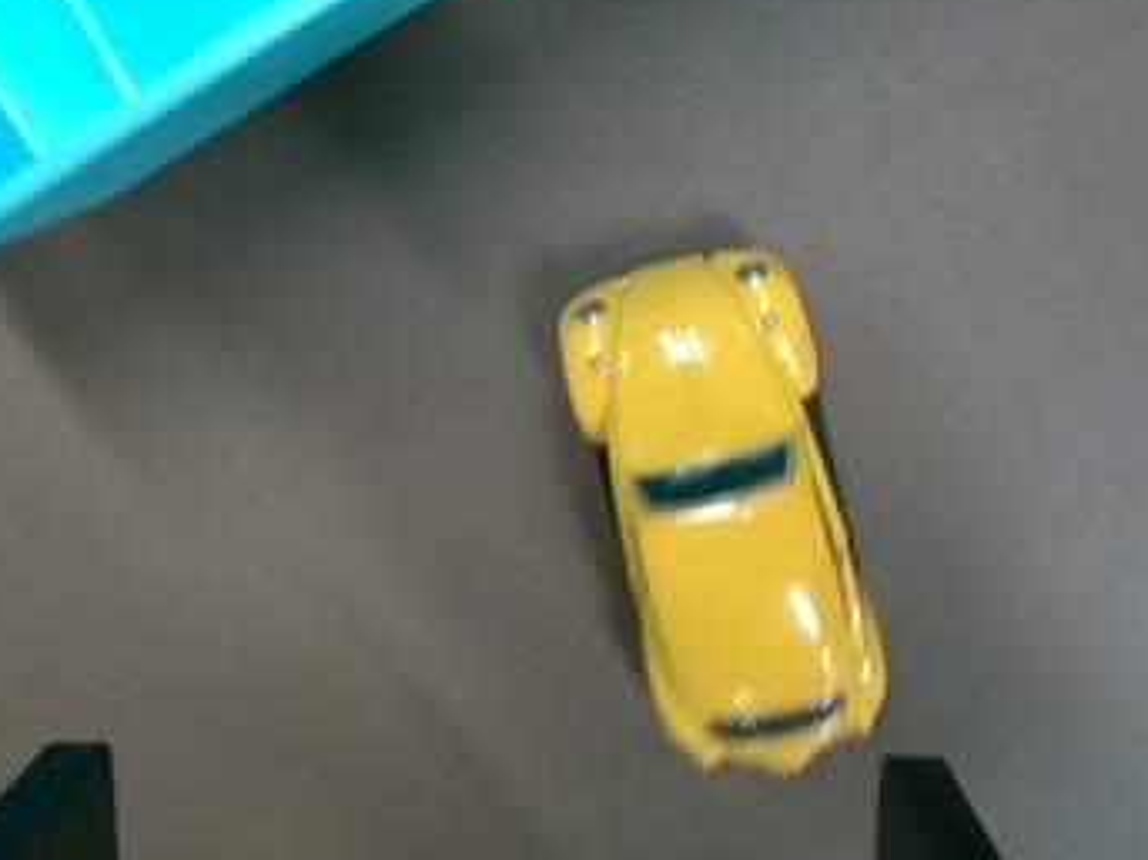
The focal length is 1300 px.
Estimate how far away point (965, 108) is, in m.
0.247
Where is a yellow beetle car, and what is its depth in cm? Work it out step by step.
Position in the image: (691, 373)
Endpoints: (664, 262), (791, 772)
Apparent size = √((791 - 664)² + (772 - 262)²) = 526 px
Physical size ≈ 9.9 cm
Distance from the camera = focal length · physical size / apparent size = 1300 · 9.9 / 526 = 24.5 cm
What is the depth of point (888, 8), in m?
0.244
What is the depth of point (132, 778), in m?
0.279
